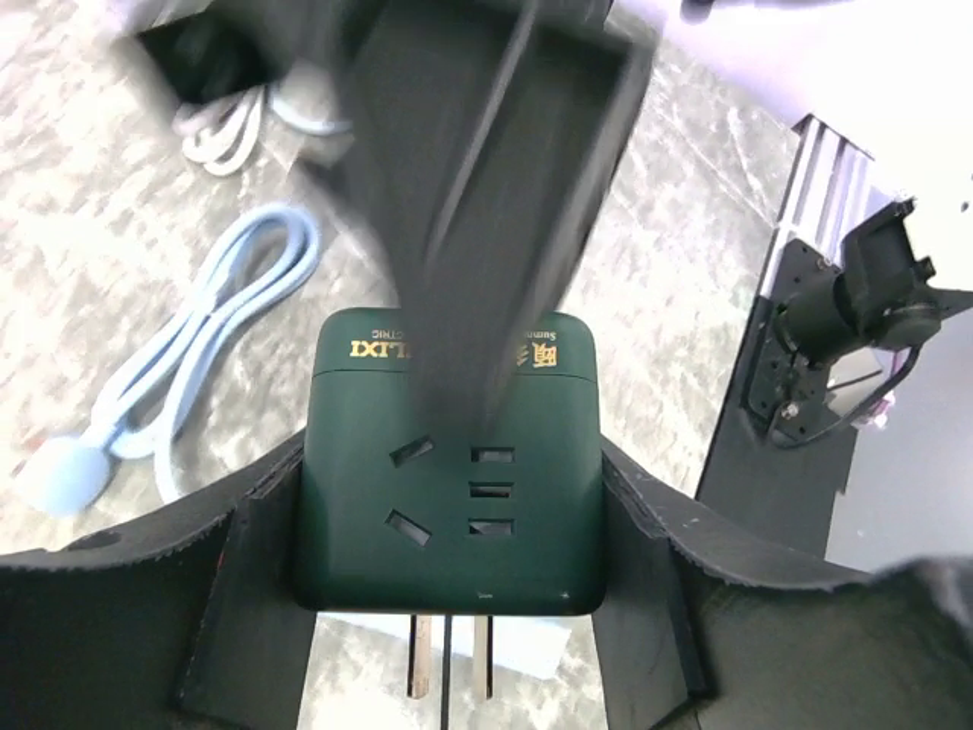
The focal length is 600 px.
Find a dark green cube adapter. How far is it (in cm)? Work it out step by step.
Pixel: (420, 520)
Edges: (304, 458), (599, 466)
Size in the image = √((599 - 304)² + (466 - 458)²) = 295 px
Actual size ≈ 5.5 cm
Distance from the camera = focal length · actual size / size in the image = 600 · 5.5 / 295 = 11.2 cm
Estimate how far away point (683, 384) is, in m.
0.468
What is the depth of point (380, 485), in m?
0.106
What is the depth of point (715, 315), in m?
0.505
